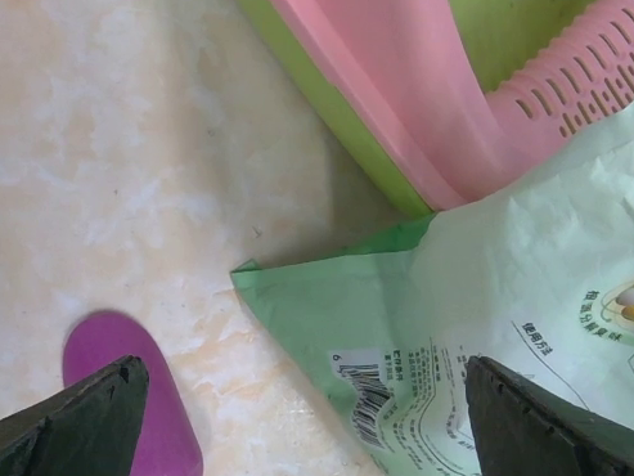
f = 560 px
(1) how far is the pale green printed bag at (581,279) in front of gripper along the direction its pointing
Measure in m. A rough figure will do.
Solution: Along where the gripper points, the separation between its tips and the pale green printed bag at (581,279) is 0.05 m.
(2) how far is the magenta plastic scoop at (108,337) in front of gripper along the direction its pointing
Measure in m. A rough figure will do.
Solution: Along where the gripper points, the separation between its tips and the magenta plastic scoop at (108,337) is 0.10 m.
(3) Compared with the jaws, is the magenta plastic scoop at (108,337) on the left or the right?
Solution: To center on the magenta plastic scoop at (108,337), the arm must translate left.
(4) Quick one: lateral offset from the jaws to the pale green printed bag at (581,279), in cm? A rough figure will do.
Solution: The sideways correction needed to align the end effector with the pale green printed bag at (581,279) is 10 cm right.
